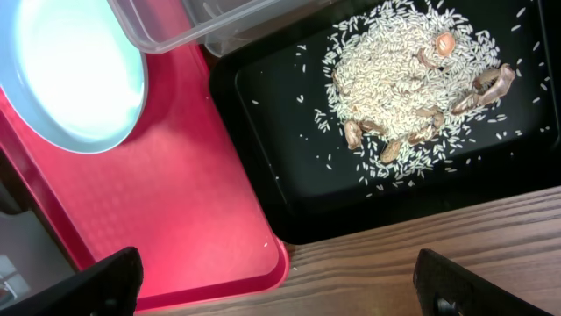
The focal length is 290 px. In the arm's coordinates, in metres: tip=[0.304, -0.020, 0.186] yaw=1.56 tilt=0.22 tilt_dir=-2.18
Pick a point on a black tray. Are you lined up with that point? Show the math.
Black tray: pixel (318, 207)
Going straight down, the gripper lands at: (314, 134)
Gap right in the picture ≈ 0.008 m
Gap up in the picture ≈ -0.079 m
Picture right, in the arm's axes = (cos(yaw), sin(yaw)) = (cos(1.56), sin(1.56)) = (0.011, 1.000)
Picture up, in the arm's axes = (-sin(yaw), cos(yaw)) = (-1.000, 0.011)
Move = gap right · picture right + gap up · picture up = 0.008 · (0.011, 1.000) + (-0.079) · (-1.000, 0.011) = (0.079, 0.007) m
Target = tip + move = (0.304, -0.020) + (0.079, 0.007) = (0.383, -0.013) m
Length of the move = √(0.079² + 0.007²) = 0.079 m
Lined up (within 0.02 m)? 0.079 ≥ 0.02, so no
